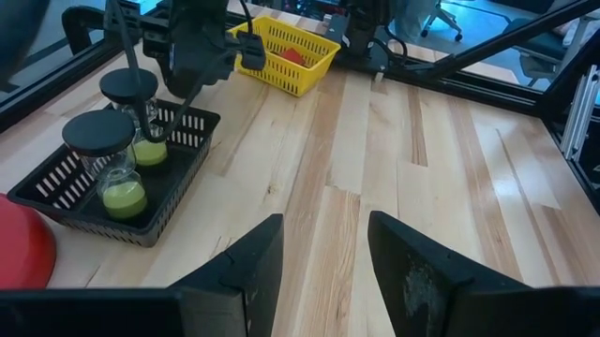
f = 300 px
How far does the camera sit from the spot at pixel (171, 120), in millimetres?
328
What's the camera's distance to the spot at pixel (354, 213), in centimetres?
33.5
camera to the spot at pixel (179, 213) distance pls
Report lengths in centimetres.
29.9
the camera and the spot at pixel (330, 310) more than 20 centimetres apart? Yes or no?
Yes
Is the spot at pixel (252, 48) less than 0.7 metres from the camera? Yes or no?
Yes
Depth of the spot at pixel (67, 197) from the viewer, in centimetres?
27.7
